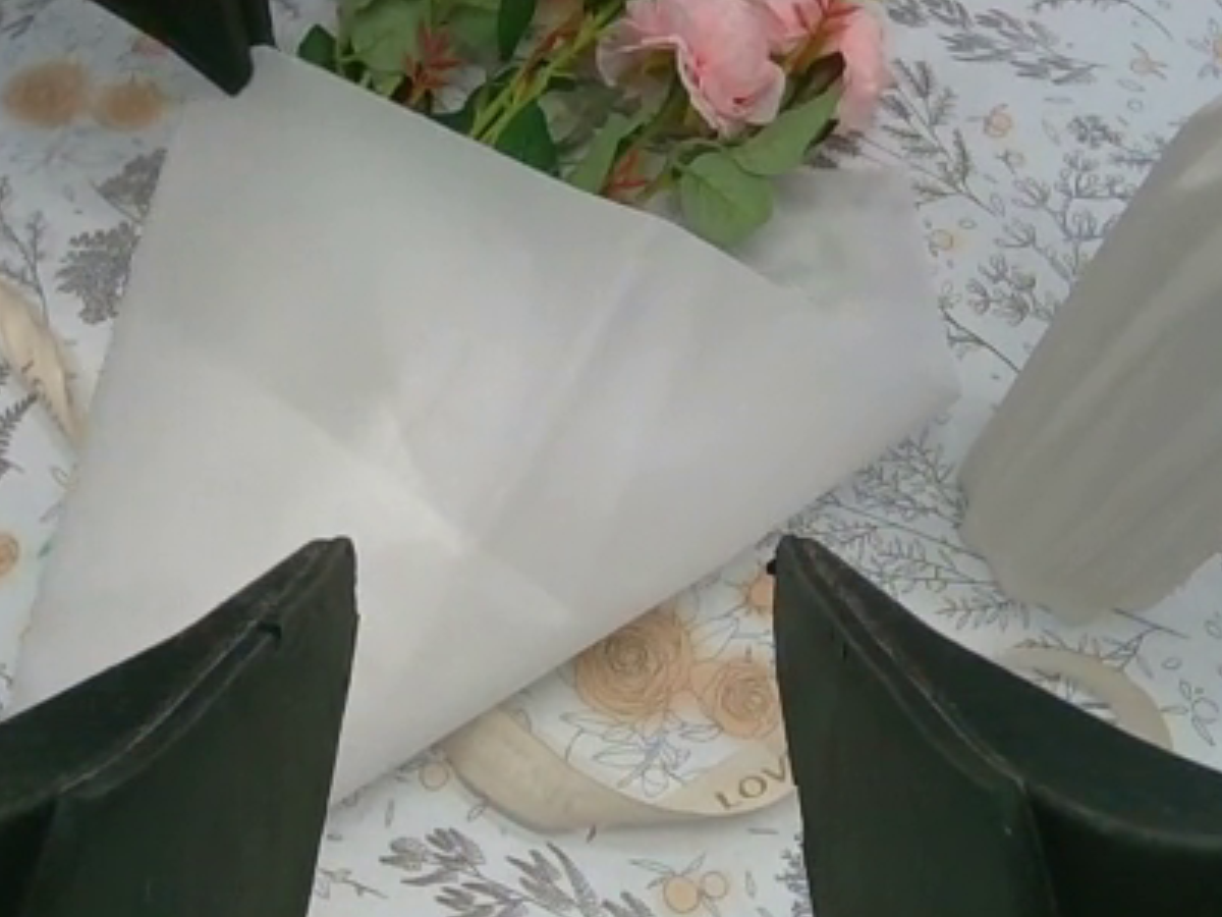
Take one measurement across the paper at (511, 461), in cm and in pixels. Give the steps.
Physical size ≈ 23.7 cm
Endpoints: (101, 385), (789, 513)
Apparent size = √((789 - 101)² + (513 - 385)²) = 700 px
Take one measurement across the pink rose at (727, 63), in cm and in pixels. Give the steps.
Physical size ≈ 6.9 cm
Endpoints: (623, 16), (784, 89)
Apparent size = √((784 - 623)² + (89 - 16)²) = 177 px
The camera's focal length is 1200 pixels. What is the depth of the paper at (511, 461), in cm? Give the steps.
Distance from the camera = focal length × physical size / apparent size = 1200 × 23.7 / 700 = 40.6 cm
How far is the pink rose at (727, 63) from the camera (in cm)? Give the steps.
Distance from the camera = focal length × physical size / apparent size = 1200 × 6.9 / 177 = 46.8 cm
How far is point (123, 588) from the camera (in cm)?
38.1
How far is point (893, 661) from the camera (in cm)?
10.1
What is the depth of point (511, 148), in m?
0.474
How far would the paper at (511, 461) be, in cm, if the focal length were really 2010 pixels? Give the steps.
Distance from the camera = focal length × physical size / apparent size = 2010 × 23.7 / 700 = 68.1 cm
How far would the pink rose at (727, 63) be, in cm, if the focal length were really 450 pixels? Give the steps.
Distance from the camera = focal length × physical size / apparent size = 450 × 6.9 / 177 = 17.5 cm
